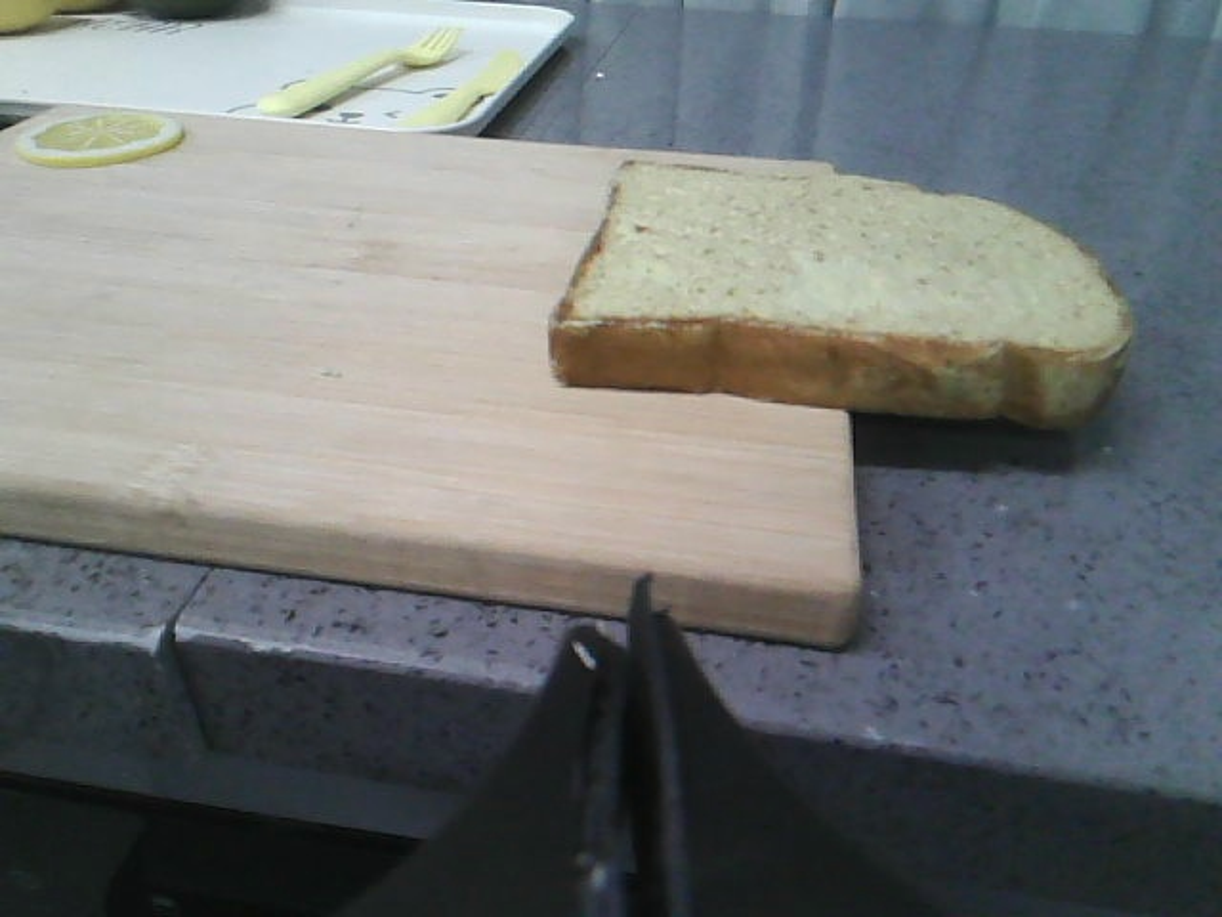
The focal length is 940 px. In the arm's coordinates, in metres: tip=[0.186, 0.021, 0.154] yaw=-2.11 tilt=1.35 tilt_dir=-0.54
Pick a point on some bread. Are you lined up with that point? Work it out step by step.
Bread: pixel (825, 287)
Where the gripper would land if it went straight down: (630, 903)
Offset right in the picture ~ 0.053 m
Offset up in the picture ~ 0.143 m
Picture right, in the arm's axes = (cos(yaw), sin(yaw)) = (cos(-2.11), sin(-2.11)) = (-0.513, -0.858)
Picture up, in the arm's axes = (-sin(yaw), cos(yaw)) = (0.858, -0.513)
Move = offset right * picture right + offset up * picture up = 0.053 * (-0.513, -0.858) + 0.143 * (0.858, -0.513) = (0.096, -0.119) m
Target = tip + move = (0.186, 0.021) + (0.096, -0.119) = (0.282, -0.098) m
Distance to move = sqrt(0.096**2 + (-0.119)**2) = 0.153 m
Lined up (within 0.02 m)? 0.153 >= 0.02, so no
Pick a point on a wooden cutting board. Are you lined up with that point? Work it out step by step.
Wooden cutting board: pixel (273, 325)
Where the gripper would land if it went straight down: (630, 903)
Offset right in the picture ~ -0.092 m
Offset up in the picture ~ 0.146 m
Picture right, in the arm's axes = (cos(yaw), sin(yaw)) = (cos(-2.11), sin(-2.11)) = (-0.513, -0.858)
Picture up, in the arm's axes = (-sin(yaw), cos(yaw)) = (0.858, -0.513)
Move = offset right * picture right + offset up * picture up = -0.092 * (-0.513, -0.858) + 0.146 * (0.858, -0.513) = (0.172, 0.004) m
Target = tip + move = (0.186, 0.021) + (0.172, 0.004) = (0.358, 0.025) m
Distance to move = sqrt(0.172**2 + 0.004**2) = 0.172 m
Lined up (within 0.02 m)? 0.172 >= 0.02, so no
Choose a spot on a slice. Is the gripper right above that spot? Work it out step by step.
Slice: pixel (107, 138)
Where the gripper would land if it went straight down: (630, 903)
Offset right in the picture ~ -0.193 m
Offset up in the picture ~ 0.281 m
Picture right, in the arm's axes = (cos(yaw), sin(yaw)) = (cos(-2.11), sin(-2.11)) = (-0.513, -0.858)
Picture up, in the arm's axes = (-sin(yaw), cos(yaw)) = (0.858, -0.513)
Move = offset right * picture right + offset up * picture up = -0.193 * (-0.513, -0.858) + 0.281 * (0.858, -0.513) = (0.340, 0.021) m
Target = tip + move = (0.186, 0.021) + (0.340, 0.021) = (0.526, 0.042) m
Distance to move = sqrt(0.340**2 + 0.021**2) = 0.341 m
Lined up (within 0.02 m)? 0.341 >= 0.02, so no
